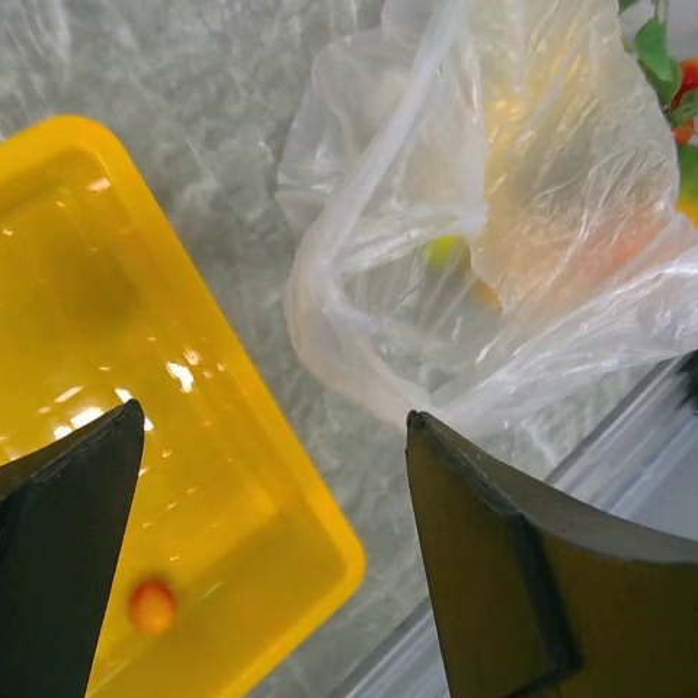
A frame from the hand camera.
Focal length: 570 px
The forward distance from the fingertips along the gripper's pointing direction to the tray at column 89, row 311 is ten centimetres.
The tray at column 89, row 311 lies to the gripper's left.
